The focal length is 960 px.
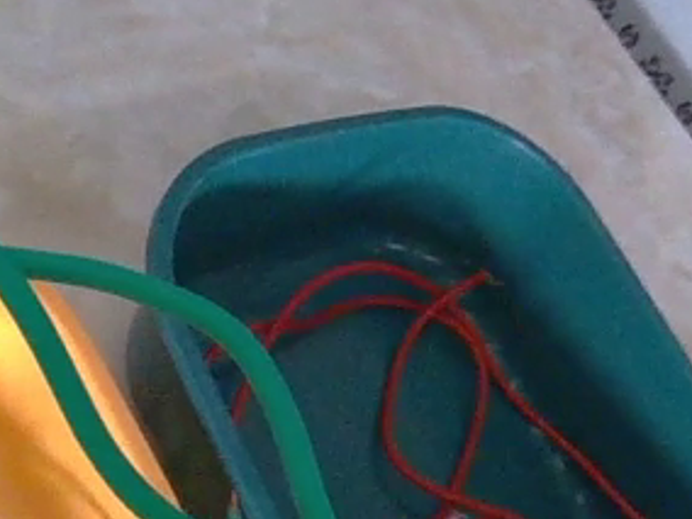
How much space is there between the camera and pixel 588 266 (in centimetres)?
31.9

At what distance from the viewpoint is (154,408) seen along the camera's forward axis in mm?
261

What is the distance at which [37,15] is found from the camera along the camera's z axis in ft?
1.116

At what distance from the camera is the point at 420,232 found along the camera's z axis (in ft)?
1.154

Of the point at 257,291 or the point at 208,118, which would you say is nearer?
the point at 257,291

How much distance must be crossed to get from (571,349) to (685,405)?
0.148 ft

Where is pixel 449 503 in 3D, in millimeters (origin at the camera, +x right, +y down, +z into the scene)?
(34, 81, 312)

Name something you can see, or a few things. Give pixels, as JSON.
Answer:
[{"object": "green cable", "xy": [42, 330]}]

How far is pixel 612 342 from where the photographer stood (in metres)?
0.319

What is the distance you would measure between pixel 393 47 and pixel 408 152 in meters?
0.124

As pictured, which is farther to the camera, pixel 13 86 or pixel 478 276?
pixel 478 276

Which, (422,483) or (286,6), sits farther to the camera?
(286,6)

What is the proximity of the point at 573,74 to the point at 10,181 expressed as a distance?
29.1 centimetres

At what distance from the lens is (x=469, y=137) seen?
1.045ft

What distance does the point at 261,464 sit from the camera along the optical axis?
0.286 m

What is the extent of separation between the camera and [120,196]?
1.043ft

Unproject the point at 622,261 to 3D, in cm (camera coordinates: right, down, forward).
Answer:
(9.0, 0.1, 31.3)

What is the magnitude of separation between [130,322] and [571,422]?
158mm
